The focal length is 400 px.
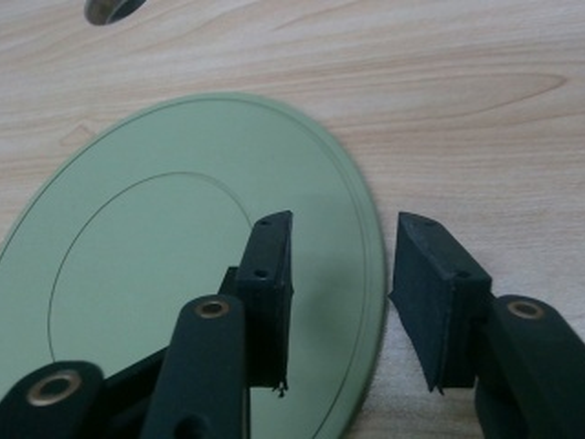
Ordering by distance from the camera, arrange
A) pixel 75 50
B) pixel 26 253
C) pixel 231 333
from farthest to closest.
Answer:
pixel 75 50 → pixel 26 253 → pixel 231 333

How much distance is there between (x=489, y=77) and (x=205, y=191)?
10.6 centimetres

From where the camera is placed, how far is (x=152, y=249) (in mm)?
143

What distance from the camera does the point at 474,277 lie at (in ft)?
0.219

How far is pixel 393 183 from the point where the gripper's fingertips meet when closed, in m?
0.031

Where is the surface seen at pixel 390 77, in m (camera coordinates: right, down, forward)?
(0.036, -0.052, 0.144)

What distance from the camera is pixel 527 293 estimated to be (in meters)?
0.103

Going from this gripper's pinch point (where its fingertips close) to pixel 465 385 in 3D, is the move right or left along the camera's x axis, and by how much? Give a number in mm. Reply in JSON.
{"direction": "right", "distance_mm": 19}

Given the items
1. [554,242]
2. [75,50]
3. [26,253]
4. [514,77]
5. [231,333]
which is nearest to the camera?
[231,333]

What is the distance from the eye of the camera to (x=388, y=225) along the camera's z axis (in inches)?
4.84

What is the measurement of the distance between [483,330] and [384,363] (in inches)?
1.83

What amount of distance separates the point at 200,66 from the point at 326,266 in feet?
0.381

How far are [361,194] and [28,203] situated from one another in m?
0.144

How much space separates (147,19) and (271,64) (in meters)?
0.089

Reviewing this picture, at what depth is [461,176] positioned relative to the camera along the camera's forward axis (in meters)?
0.121

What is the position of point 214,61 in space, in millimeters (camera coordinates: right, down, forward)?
(-35, -71, 179)

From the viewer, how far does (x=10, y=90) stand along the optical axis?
22.7cm

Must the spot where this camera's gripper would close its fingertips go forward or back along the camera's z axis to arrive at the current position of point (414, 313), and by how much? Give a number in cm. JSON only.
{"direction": "back", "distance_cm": 2.9}

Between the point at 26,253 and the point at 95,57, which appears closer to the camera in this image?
the point at 26,253

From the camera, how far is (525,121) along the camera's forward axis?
12.1 centimetres

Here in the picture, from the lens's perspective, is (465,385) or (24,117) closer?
(465,385)

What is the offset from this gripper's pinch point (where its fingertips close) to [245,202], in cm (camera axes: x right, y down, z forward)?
(-3.0, -1.2, 2.6)

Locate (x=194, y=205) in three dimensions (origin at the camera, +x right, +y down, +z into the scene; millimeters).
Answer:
(-35, -5, 145)

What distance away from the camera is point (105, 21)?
0.233 metres

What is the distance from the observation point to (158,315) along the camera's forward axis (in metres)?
0.132

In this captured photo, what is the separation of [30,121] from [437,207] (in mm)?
205

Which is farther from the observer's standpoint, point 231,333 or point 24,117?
point 24,117
